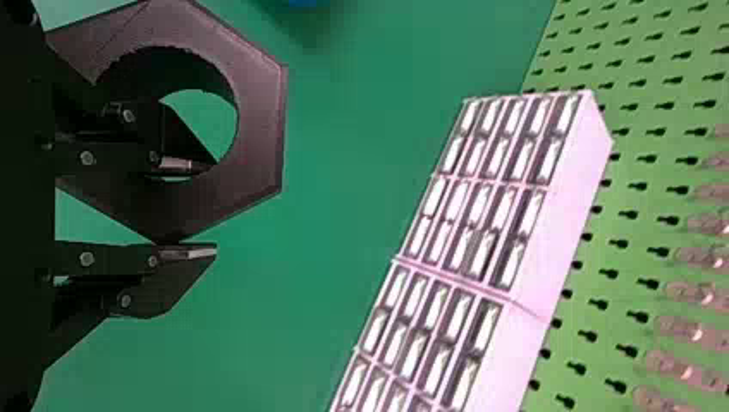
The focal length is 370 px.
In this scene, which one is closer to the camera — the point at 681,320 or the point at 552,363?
the point at 681,320

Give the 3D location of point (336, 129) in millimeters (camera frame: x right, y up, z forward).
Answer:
(-43, 115, 535)

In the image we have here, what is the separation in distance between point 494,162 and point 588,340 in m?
0.301

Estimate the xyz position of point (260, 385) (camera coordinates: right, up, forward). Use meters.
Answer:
(-0.150, -0.251, 0.524)

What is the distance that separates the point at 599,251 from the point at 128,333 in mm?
655

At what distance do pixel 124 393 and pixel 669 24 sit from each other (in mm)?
1002

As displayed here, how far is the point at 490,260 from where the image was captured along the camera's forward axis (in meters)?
0.526

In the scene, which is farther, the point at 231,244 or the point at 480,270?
the point at 480,270

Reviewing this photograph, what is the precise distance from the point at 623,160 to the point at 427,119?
0.331m

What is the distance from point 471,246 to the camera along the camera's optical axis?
556 mm

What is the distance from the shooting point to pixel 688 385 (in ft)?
1.476

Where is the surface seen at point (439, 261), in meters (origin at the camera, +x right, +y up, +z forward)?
(0.115, -0.083, 0.585)

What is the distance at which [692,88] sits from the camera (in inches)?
23.11

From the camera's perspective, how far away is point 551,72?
0.780 meters

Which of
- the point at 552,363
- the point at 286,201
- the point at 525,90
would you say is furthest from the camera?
the point at 525,90

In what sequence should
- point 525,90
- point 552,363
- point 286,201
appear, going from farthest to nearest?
point 525,90 > point 552,363 > point 286,201

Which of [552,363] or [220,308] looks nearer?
[220,308]

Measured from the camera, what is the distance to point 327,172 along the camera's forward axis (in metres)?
0.539

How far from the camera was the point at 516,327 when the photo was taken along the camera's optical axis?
0.512 meters

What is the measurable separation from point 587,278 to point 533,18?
22.85 inches

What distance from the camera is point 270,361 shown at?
529 mm

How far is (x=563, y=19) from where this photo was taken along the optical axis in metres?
0.819

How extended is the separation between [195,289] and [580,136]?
573mm
